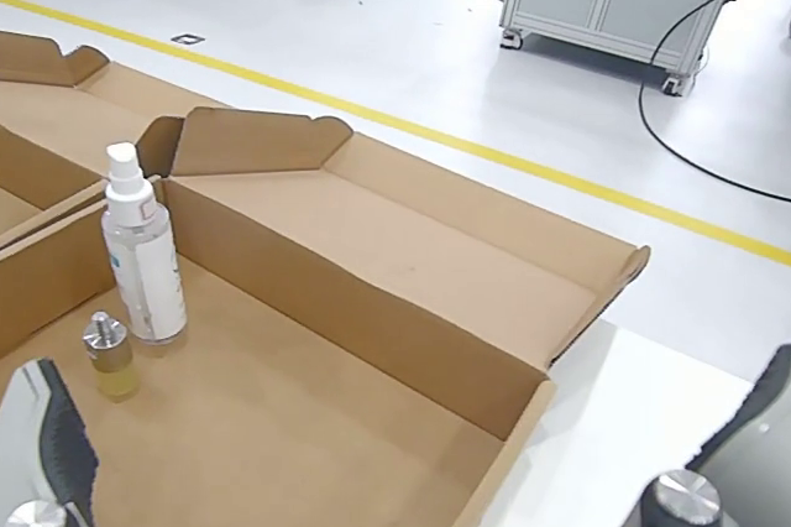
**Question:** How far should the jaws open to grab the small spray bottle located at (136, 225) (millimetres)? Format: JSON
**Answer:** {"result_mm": 38}

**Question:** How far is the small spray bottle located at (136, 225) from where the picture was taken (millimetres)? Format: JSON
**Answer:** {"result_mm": 346}

